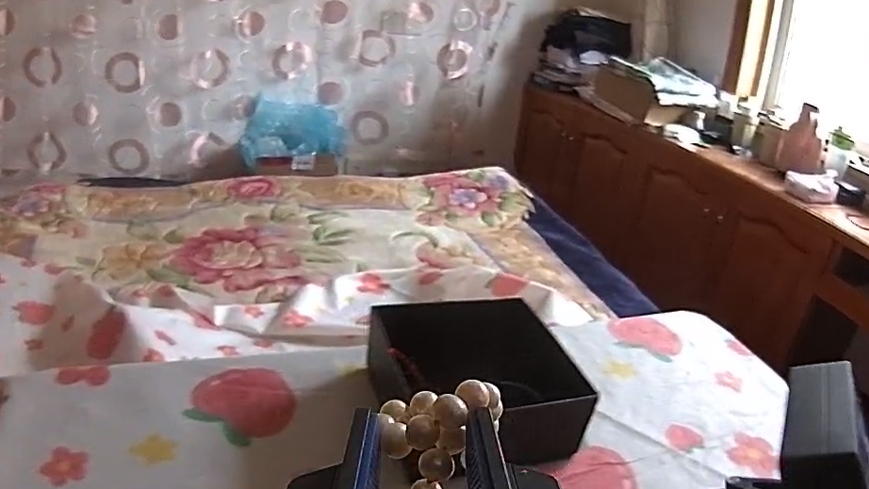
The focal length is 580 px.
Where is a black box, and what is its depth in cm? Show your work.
Location: (433, 348)
Opposite edges: (371, 315), (592, 415)
Size in the image = sqrt((592 - 371)^2 + (415 - 315)^2) = 243 px
Actual size ≈ 17.4 cm
Depth = focal length * actual size / size in the image = 580 * 17.4 / 243 = 41.5 cm
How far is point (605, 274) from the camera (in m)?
1.283
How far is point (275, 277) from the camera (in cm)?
110.3
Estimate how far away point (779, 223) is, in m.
1.309
